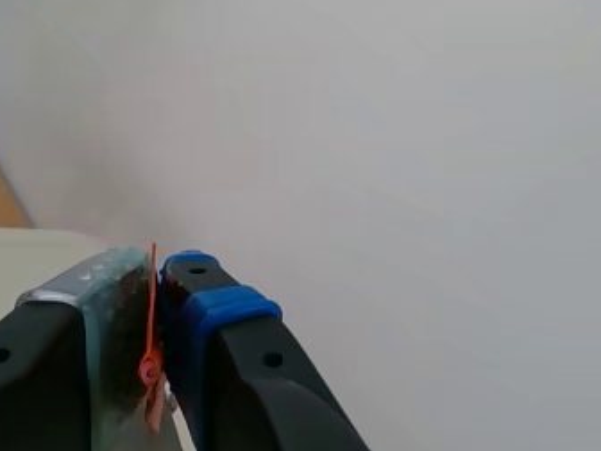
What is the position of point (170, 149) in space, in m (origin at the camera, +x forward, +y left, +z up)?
(0.830, 0.155, 0.090)

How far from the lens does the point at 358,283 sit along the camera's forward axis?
0.69m

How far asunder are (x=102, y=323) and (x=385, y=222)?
0.58 meters

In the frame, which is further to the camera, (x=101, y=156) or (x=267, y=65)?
(x=101, y=156)

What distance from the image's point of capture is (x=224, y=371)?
9.3 cm

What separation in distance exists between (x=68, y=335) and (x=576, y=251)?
1.827 feet

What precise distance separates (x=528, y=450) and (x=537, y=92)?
30.0 cm

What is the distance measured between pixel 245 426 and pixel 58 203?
3.025 feet

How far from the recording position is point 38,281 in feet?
1.84

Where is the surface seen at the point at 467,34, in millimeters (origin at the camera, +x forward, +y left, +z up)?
(639, -145, 166)

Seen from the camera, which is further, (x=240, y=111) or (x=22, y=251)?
(x=240, y=111)

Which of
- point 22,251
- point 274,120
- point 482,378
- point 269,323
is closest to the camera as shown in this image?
point 269,323

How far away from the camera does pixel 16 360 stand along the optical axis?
8.3 centimetres

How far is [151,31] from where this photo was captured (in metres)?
0.85

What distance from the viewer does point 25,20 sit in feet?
3.24

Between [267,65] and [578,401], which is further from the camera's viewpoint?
[267,65]

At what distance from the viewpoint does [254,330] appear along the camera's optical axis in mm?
97

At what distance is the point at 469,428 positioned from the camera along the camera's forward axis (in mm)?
629

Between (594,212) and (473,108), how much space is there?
0.442 feet

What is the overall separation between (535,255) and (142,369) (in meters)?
0.53

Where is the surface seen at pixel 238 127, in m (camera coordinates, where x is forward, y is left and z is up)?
(0.775, 0.069, 0.107)

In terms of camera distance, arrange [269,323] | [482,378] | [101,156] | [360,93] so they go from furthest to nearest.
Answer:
[101,156] → [360,93] → [482,378] → [269,323]

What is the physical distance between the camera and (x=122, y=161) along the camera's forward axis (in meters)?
0.87
